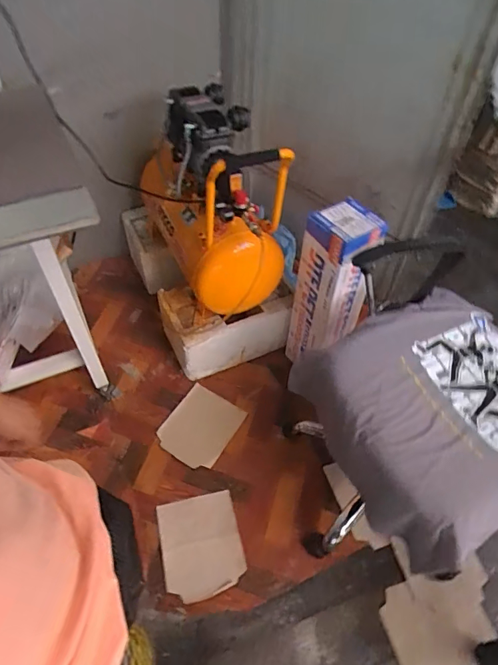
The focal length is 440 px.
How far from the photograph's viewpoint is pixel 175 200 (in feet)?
4.58

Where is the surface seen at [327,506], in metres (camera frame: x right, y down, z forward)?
(0.246, 0.541, 1.380)

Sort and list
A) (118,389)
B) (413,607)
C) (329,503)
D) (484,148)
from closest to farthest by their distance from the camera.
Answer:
(413,607), (329,503), (118,389), (484,148)

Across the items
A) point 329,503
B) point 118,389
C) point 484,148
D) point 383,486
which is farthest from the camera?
point 484,148

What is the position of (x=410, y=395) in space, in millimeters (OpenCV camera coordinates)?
(383, 149, 1048)

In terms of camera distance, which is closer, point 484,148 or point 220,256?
point 220,256

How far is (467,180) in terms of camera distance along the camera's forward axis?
246.3 centimetres

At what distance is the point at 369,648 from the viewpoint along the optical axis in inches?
46.03

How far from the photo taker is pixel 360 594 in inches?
48.98

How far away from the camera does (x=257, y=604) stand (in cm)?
122.2

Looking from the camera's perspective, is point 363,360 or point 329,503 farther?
point 329,503

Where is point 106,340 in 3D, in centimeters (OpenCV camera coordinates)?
(-58.8, 3.2, 182.9)

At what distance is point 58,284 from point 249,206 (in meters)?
0.56

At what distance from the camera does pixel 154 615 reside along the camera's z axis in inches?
46.37

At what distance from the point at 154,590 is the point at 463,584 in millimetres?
872

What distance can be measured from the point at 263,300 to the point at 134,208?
26.70 inches

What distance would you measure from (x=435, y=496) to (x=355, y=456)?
205mm

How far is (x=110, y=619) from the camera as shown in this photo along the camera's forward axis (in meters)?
0.40

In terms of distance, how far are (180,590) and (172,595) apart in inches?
1.02

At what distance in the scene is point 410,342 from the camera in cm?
112.3

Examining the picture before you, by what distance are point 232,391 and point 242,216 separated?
74.0 cm

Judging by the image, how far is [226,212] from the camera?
1257 millimetres

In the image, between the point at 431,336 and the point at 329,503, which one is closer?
the point at 431,336
